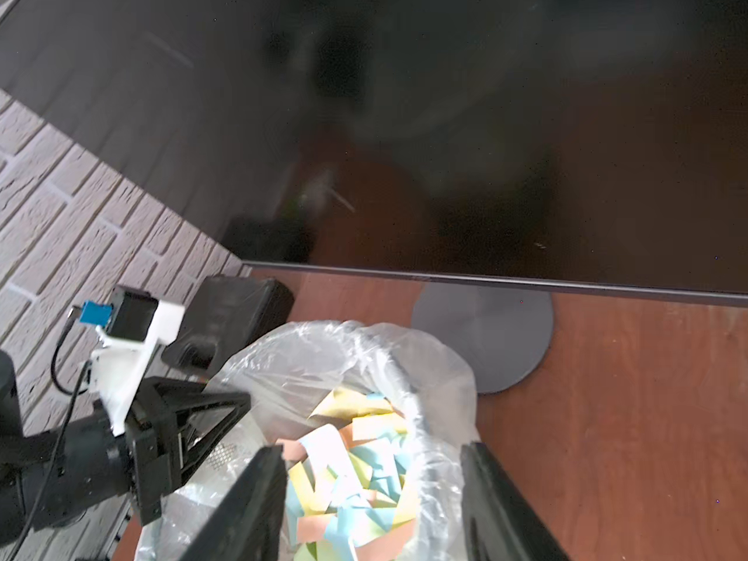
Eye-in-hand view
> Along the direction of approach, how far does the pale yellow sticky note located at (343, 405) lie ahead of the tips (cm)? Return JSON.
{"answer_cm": 21.9}
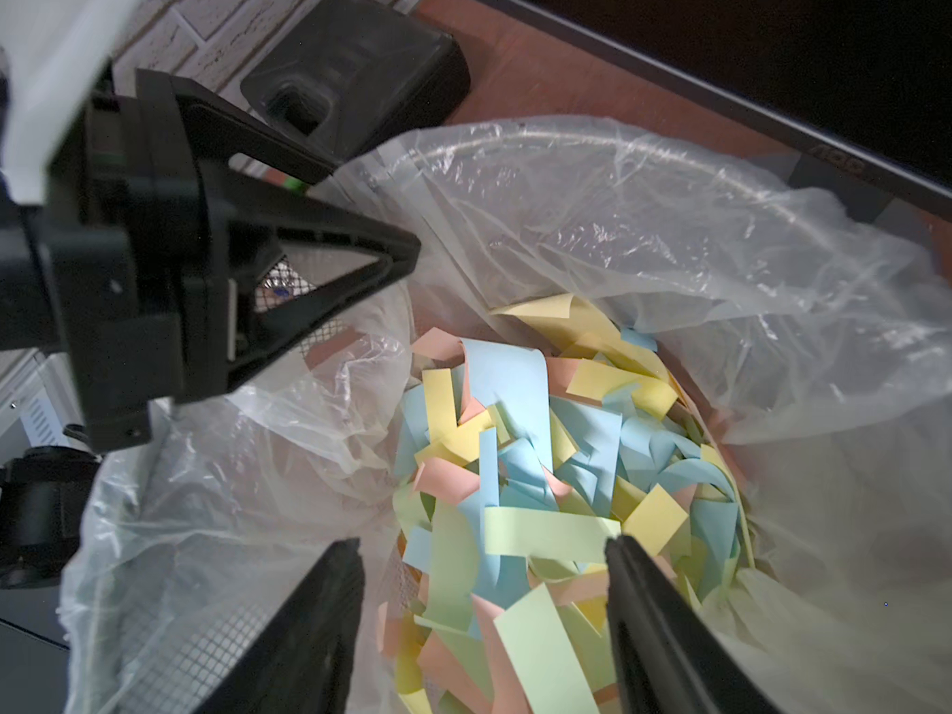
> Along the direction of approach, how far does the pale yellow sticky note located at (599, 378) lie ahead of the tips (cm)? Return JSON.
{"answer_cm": 13.4}
